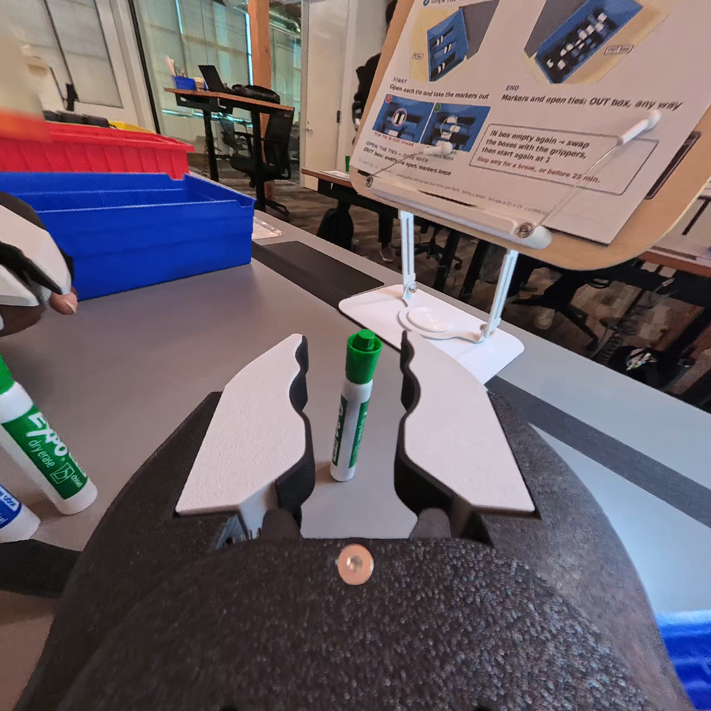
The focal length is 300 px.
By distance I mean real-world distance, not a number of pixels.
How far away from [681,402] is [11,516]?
59.5 cm

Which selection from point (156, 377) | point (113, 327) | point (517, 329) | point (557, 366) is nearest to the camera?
point (156, 377)

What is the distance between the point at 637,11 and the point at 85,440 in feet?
1.58

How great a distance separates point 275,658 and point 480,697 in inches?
1.05

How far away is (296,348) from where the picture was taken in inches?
4.50

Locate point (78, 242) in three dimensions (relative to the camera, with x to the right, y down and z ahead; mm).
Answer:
(-300, -122, 323)

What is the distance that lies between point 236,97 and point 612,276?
311.2 cm

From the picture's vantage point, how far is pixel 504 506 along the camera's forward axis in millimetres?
62

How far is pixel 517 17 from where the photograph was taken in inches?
9.73

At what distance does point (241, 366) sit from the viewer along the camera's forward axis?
0.990 ft

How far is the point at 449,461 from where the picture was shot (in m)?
0.07

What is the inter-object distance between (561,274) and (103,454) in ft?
7.12

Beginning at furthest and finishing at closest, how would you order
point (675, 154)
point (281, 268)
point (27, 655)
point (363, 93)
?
point (363, 93) → point (281, 268) → point (675, 154) → point (27, 655)

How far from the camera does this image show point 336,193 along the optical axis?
6.946 ft

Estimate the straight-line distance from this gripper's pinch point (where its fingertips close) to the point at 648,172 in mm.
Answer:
231

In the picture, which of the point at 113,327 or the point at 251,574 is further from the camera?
the point at 113,327

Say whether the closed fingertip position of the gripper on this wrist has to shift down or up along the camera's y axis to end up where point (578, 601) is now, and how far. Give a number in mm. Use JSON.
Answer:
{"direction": "down", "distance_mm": 48}

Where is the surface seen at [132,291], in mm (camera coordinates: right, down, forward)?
(-293, -84, 391)

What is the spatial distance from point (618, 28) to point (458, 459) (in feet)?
1.06

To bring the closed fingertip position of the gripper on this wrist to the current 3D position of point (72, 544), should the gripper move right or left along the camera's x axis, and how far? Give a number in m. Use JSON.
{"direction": "left", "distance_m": 0.157}

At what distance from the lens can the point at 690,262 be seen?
1029 millimetres

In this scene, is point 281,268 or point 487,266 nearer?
point 281,268

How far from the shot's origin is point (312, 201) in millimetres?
4797

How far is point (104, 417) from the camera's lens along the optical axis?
0.763ft

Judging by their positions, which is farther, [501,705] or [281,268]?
[281,268]

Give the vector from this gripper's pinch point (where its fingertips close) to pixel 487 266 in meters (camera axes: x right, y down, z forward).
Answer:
(0.918, -0.611, 1.923)

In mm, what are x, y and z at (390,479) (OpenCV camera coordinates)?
(26, 93, 223)
